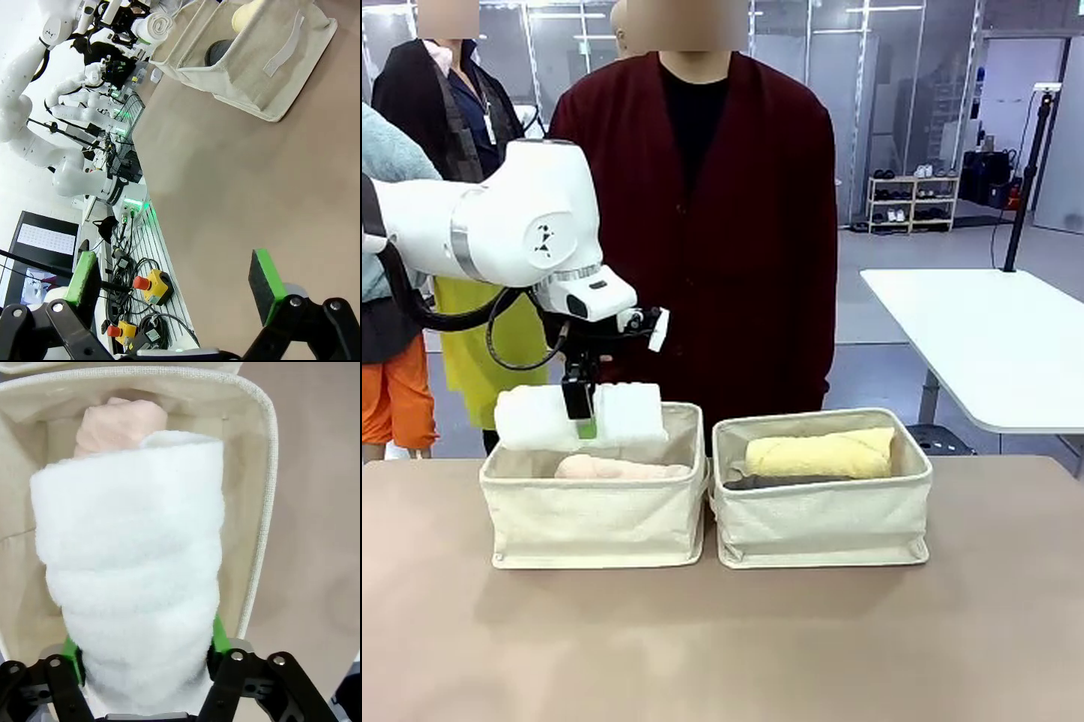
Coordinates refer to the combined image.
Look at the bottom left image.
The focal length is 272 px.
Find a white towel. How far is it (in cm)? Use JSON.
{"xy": [136, 587], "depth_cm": 8.8}
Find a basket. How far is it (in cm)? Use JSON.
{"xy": [256, 512], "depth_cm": 16.8}
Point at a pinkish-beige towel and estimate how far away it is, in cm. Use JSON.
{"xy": [116, 426], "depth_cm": 20.7}
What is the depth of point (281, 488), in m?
0.282
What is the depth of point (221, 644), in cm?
11.1
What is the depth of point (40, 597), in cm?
30.5
